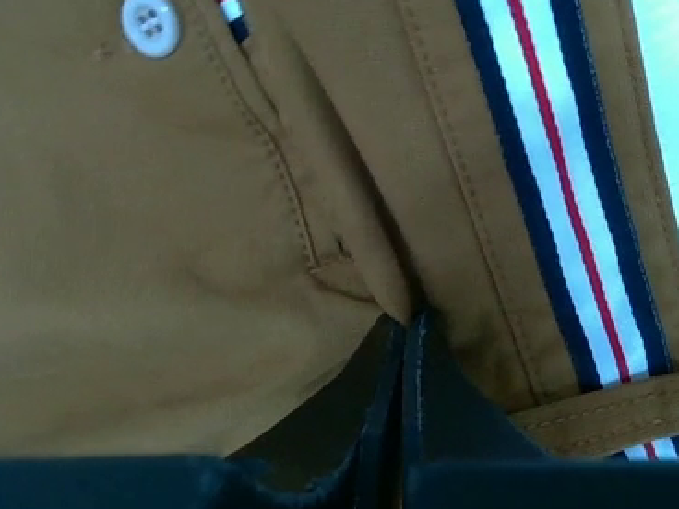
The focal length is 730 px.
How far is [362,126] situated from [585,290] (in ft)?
0.19

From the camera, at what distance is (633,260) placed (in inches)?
5.58

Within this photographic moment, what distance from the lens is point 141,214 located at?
167mm

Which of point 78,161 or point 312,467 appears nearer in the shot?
point 312,467

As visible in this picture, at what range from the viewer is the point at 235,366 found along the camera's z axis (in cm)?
17.4

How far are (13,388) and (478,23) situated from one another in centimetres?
14.1

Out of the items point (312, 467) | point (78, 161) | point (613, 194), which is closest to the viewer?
point (312, 467)

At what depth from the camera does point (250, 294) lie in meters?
0.17

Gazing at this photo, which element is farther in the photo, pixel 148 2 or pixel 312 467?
pixel 148 2

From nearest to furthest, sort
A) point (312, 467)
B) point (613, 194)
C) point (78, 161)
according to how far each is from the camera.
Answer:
point (312, 467) < point (613, 194) < point (78, 161)

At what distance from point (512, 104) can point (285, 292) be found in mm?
65

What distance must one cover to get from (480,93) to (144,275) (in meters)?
0.09

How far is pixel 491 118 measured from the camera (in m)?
0.14

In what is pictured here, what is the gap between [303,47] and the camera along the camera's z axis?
0.475 ft

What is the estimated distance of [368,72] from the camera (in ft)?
0.47

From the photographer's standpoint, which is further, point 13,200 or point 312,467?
point 13,200

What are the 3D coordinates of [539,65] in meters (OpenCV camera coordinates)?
(0.038, -0.036, 0.134)

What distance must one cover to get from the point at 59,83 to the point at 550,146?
0.10 metres

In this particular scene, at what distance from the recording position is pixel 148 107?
0.16 metres

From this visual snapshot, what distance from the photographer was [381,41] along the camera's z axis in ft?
0.46

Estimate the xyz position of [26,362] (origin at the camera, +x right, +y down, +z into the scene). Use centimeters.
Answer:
(-7.4, 2.5, 18.5)

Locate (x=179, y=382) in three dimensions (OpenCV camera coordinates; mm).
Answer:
(-37, 30, 180)

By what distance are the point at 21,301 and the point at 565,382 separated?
0.12m
